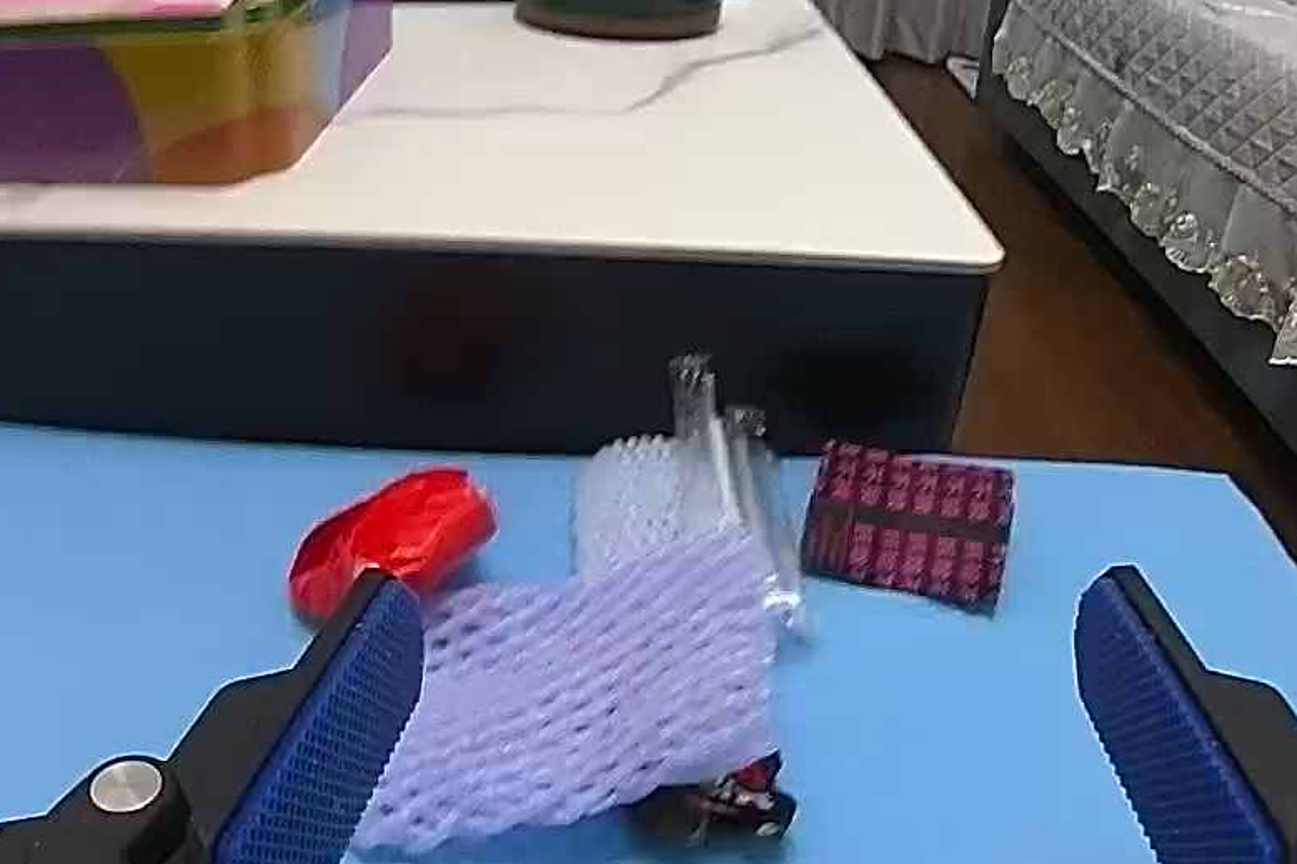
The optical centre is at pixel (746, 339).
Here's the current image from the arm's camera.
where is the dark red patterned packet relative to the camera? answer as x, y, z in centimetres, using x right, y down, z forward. (5.9, 7.9, 37.2)
